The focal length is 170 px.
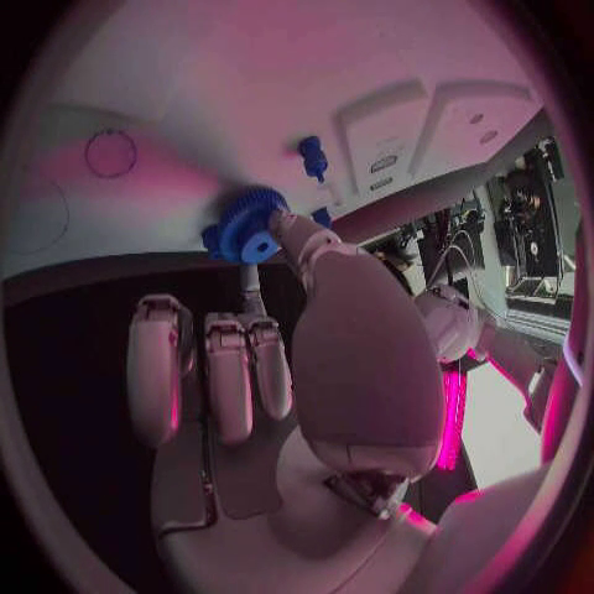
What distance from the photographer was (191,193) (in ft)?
0.276

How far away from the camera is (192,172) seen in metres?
0.071

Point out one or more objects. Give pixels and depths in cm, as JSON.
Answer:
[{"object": "blue gear", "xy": [246, 228], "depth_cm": 12.3}]

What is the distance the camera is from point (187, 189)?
0.080 m

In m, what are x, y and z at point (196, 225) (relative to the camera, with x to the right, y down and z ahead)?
(-0.079, -0.046, 0.119)

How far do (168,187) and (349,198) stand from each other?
176 millimetres

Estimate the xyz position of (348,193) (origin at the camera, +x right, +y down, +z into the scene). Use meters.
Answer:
(0.061, -0.090, 0.164)

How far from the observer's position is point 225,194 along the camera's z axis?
10.2cm

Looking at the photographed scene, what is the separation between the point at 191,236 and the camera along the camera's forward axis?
0.131 metres

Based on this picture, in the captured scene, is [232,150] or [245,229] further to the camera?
[245,229]

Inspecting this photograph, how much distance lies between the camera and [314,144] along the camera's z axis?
0.081 m

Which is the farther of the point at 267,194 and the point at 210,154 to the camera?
the point at 267,194

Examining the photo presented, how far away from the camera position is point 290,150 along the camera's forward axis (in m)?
0.085

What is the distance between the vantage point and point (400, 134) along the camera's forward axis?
0.077 meters

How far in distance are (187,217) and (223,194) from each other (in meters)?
0.032

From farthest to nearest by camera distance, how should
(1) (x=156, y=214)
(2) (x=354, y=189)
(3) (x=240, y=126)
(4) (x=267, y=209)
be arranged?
(2) (x=354, y=189) > (4) (x=267, y=209) > (1) (x=156, y=214) > (3) (x=240, y=126)

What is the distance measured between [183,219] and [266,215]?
0.063 meters
